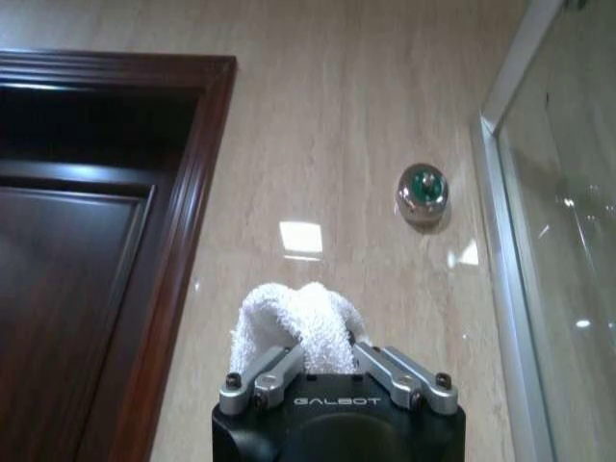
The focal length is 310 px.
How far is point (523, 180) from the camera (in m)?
0.541
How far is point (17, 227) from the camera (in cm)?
72.8
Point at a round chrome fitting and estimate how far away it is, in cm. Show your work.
Position in the image: (422, 189)
Endpoints: (397, 193), (447, 196)
Size in the image = sqrt((447 - 397)^2 + (196 - 193)^2) = 50 px
Actual size ≈ 8.9 cm
Distance from the camera = focal length * actual size / size in the image = 310 * 8.9 / 50 = 55.2 cm
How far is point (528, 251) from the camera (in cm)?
49.8
